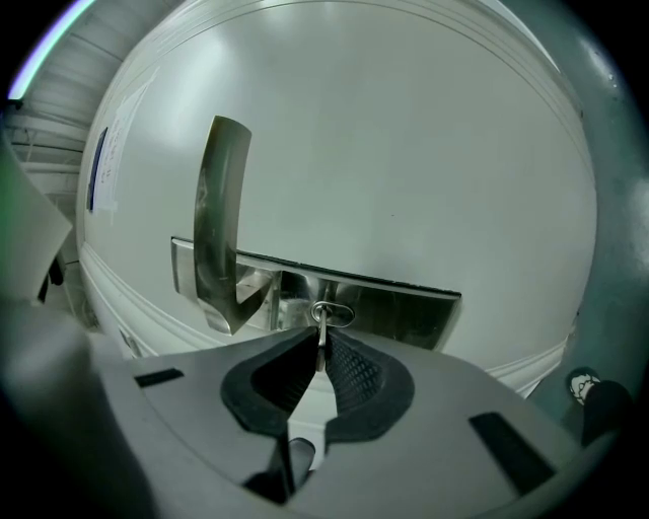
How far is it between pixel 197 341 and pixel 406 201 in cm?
30.2

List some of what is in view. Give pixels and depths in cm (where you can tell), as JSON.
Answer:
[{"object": "small metal key", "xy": [321, 327]}, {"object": "handle", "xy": [224, 234], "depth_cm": 7.3}, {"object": "plate", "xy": [395, 305], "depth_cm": 12.2}]

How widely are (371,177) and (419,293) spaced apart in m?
0.107

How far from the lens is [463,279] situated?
4.78 inches

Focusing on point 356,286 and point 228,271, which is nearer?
point 228,271

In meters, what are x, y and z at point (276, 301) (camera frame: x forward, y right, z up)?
(0.127, -0.042, -0.041)

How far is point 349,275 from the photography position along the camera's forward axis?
12.8cm

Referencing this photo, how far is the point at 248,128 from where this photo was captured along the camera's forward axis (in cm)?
11.3

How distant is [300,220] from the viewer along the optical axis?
125 mm

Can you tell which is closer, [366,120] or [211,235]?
[211,235]

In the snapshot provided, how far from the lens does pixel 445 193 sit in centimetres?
10.9

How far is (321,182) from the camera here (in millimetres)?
118

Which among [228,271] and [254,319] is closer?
[228,271]

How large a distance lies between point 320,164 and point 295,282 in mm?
100

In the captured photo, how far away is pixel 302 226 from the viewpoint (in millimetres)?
126

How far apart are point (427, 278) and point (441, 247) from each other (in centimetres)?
3.1

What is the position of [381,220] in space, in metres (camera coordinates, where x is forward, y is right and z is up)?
(0.119, 0.046, 0.028)

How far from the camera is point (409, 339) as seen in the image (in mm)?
129
